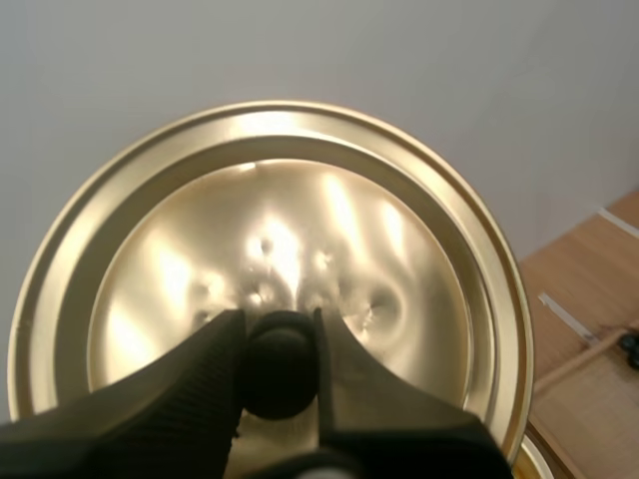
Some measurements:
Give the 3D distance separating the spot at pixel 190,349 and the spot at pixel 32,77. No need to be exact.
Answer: About 319 mm.
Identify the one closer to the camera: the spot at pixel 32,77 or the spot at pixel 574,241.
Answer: The spot at pixel 32,77.
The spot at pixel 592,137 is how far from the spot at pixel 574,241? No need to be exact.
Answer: About 118 mm.
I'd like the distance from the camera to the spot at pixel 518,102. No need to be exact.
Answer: About 373 mm.
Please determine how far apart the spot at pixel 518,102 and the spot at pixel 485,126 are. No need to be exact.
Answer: About 40 mm.
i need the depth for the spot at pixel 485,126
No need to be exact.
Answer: About 373 mm.
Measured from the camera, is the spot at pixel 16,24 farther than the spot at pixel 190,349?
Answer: Yep.
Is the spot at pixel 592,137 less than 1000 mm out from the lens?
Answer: Yep.
